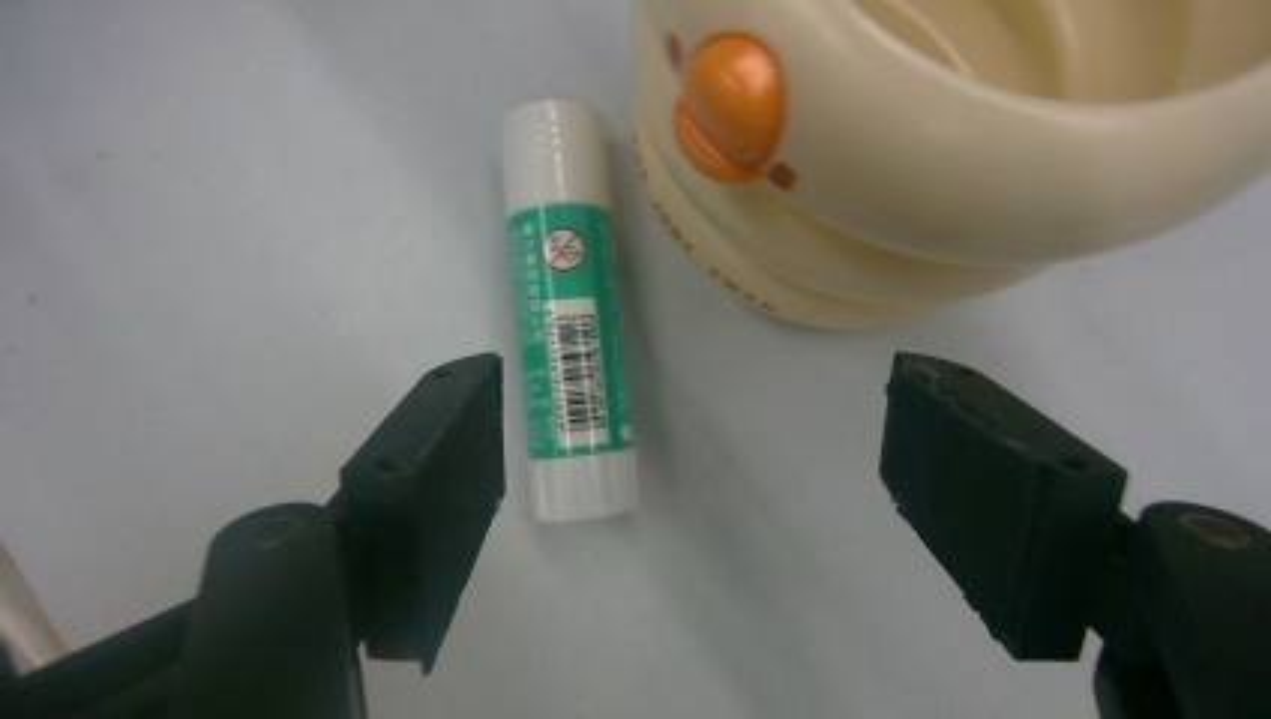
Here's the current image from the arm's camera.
Q: Distance between the orange knob located at (729, 103) and the glue stick located at (571, 316) please
Report lengths in inches. A rough figure will do. Just the number.
A: 3
Q: How long would the glue stick located at (571, 316) be if I held it up to a ruler, in inches? A rough figure will do. Just the number.
A: 4
Q: Does the width of the glue stick located at (571, 316) exceed 0.4 in? Answer yes or no.
A: Yes.
Q: Compare the depth of the orange knob located at (729, 103) and the glue stick located at (571, 316). Which is farther?
A: glue stick
Q: How far into the scene is the cup located at (960, 151), counting from the camera, in inches? A rough figure will do. Just the number.
A: 3
